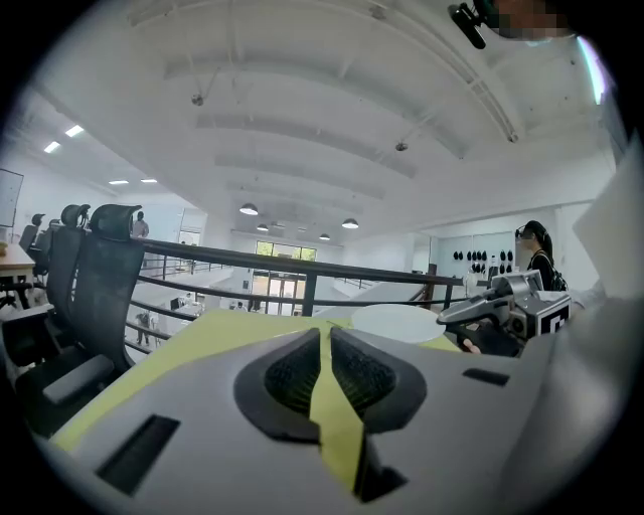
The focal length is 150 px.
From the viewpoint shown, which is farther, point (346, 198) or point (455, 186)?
point (346, 198)

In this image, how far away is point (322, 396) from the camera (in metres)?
0.24

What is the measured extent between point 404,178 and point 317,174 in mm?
2458

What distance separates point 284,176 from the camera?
13.615 ft

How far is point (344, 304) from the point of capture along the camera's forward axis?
92.2cm

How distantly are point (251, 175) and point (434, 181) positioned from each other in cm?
507.5

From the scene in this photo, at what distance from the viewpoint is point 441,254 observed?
437.2 cm

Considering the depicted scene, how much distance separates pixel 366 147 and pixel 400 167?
1093 millimetres

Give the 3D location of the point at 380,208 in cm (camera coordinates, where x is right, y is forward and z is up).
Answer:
(203.3, 501.7, 166.5)

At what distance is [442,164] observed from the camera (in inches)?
106.27

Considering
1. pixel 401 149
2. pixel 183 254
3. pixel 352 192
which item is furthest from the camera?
pixel 352 192

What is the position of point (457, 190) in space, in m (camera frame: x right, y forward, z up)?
(2.904, 2.494, 1.418)

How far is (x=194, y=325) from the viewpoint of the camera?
0.40 metres

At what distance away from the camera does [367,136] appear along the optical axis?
2.64 meters

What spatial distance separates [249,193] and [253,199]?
304 millimetres

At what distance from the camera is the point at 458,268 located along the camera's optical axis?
12.284 ft

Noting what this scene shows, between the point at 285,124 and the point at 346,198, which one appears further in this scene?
the point at 346,198

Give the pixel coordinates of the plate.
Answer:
(397, 320)
